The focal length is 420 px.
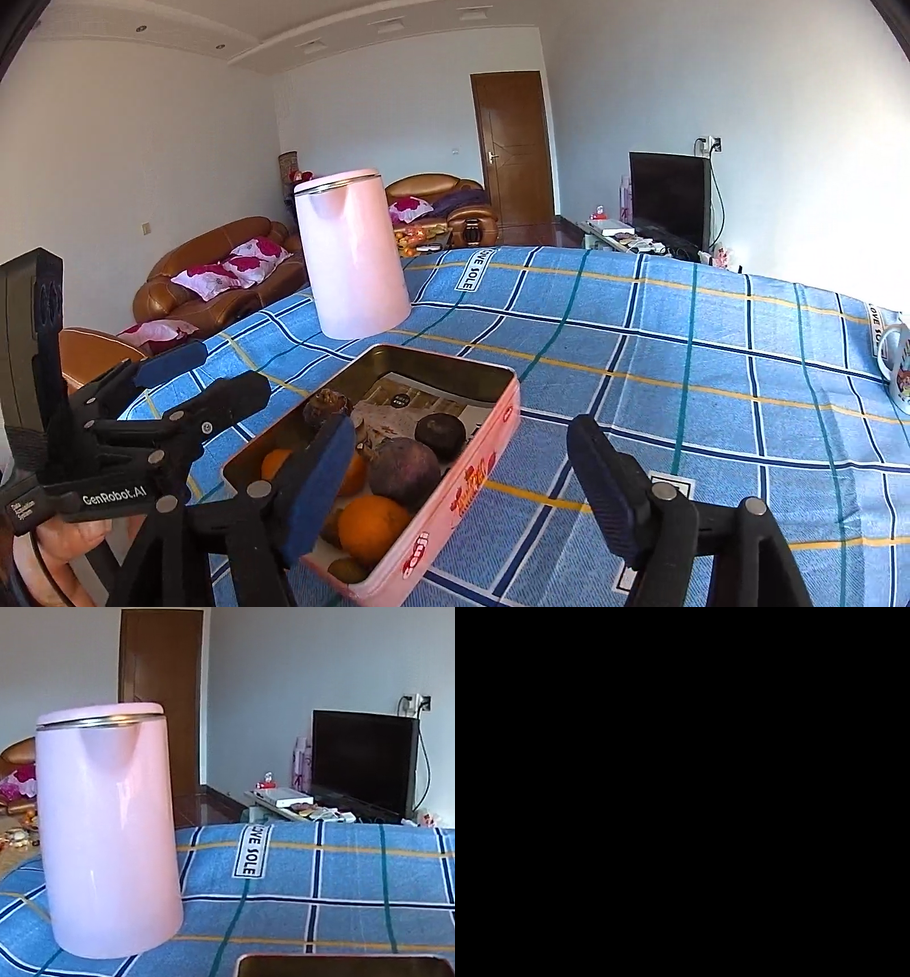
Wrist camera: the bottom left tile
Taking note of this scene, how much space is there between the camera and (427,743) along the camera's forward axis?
5.674 ft

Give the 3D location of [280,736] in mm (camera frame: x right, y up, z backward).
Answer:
(371, 410, -3046)

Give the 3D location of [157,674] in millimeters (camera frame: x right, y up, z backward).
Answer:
(-770, 1273, -4371)

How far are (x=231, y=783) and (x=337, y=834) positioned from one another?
3.538 m

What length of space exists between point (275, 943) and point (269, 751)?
2.910m

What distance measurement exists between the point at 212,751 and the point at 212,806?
628 mm

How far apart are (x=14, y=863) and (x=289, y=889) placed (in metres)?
1.454

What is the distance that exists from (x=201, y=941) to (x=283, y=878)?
0.437ft

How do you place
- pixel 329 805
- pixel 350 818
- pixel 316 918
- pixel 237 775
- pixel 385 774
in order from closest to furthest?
pixel 316 918
pixel 385 774
pixel 350 818
pixel 329 805
pixel 237 775

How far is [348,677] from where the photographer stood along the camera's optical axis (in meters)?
2.257

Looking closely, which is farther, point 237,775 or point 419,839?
point 237,775

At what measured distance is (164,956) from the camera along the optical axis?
347mm

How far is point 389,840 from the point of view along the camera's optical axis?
0.483 m

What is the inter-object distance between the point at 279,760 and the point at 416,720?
155.5 centimetres

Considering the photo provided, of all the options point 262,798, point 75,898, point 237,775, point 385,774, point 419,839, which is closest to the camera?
point 75,898

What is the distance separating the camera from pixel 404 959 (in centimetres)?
25.2

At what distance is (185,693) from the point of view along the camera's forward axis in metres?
4.534

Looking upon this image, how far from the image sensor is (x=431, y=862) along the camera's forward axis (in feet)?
1.485

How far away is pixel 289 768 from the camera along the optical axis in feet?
9.683

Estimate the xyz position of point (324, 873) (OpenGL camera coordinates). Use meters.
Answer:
(0.110, -0.092, -0.460)

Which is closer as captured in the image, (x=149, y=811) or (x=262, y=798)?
(x=149, y=811)

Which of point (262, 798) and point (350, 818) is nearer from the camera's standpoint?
point (350, 818)

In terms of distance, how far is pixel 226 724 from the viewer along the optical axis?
4101 millimetres
